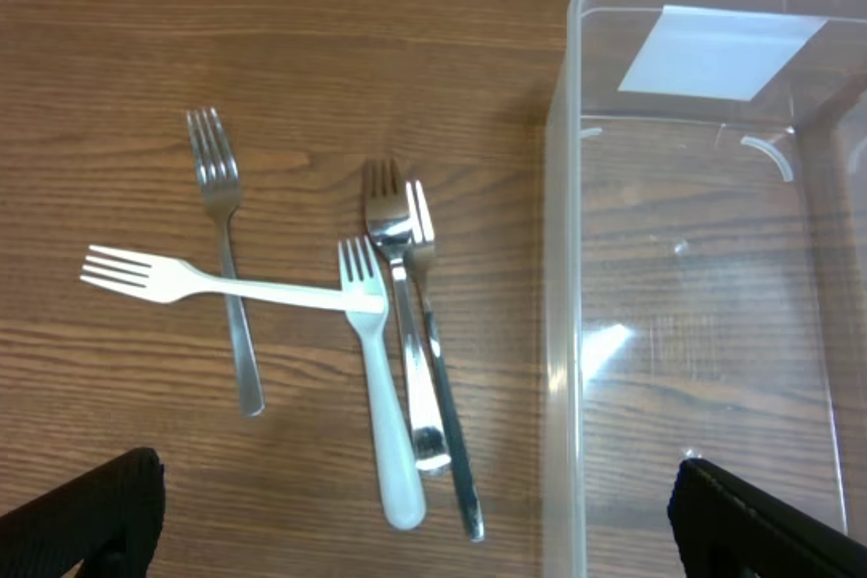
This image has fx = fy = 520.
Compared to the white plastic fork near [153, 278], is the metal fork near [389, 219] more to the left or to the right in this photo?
Right

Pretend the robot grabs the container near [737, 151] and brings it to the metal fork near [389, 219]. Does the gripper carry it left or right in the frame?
Left

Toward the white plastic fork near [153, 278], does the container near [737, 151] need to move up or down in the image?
Down

